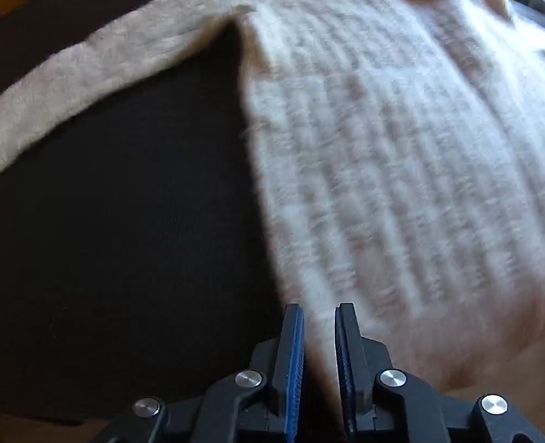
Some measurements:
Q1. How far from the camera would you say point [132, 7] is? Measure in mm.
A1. 308 mm.

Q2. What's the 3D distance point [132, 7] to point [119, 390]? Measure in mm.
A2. 382 mm.

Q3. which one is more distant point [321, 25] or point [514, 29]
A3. Point [514, 29].

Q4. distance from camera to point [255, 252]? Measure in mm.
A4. 182 mm.

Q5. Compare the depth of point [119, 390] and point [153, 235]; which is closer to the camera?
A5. Point [119, 390].

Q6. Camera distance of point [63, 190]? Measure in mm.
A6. 198 mm.

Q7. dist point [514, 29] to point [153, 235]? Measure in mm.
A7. 492 mm.

